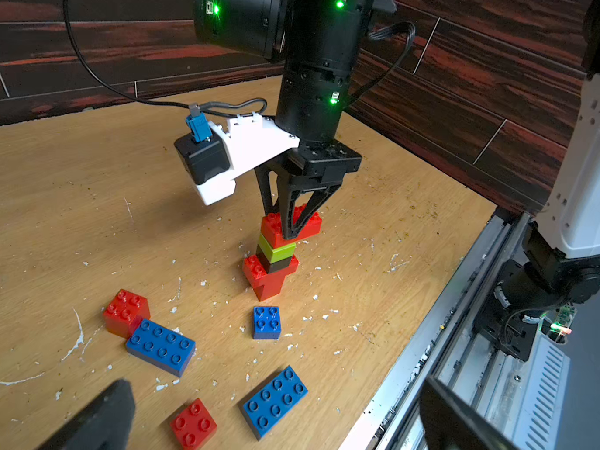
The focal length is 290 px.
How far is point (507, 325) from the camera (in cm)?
41.2
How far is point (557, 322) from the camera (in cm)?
41.6
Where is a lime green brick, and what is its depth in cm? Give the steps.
Pixel: (275, 254)
Edges: (259, 246), (292, 255)
Apparent size = sqrt((292 - 259)^2 + (255 - 246)^2) = 34 px
Actual size: about 3.9 cm
Depth = focal length * actual size / apparent size = 290 * 3.9 / 34 = 33.3 cm
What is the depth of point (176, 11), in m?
0.619
